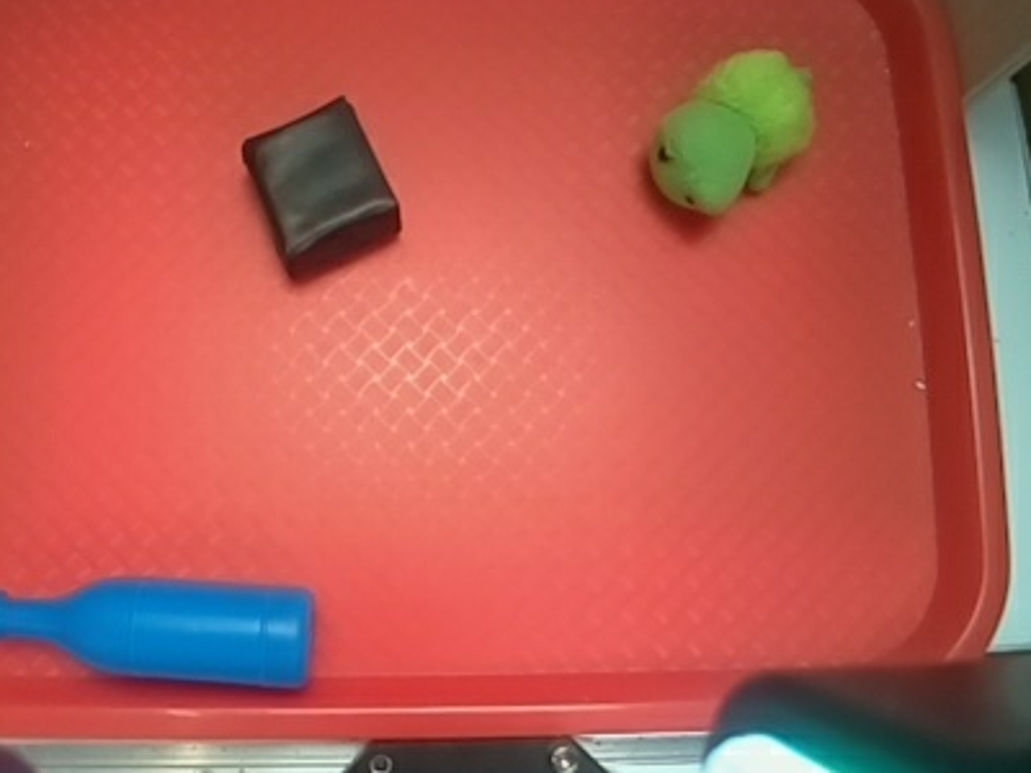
**Give an estimate of the distance between the blue bottle-shaped pin at pixel x=155, y=635 and the red tray at pixel x=393, y=699.
A. 6.4 inches
B. 3.1 inches**
B.

**Width of the black block please.
A. 0.8 inches
B. 1.6 inches
C. 7.4 inches
D. 3.5 inches**
B.

**If you measured the green animal with a tape, what would you get along its longest side?
A. 8.0 inches
B. 4.5 inches
C. 2.6 inches**
C.

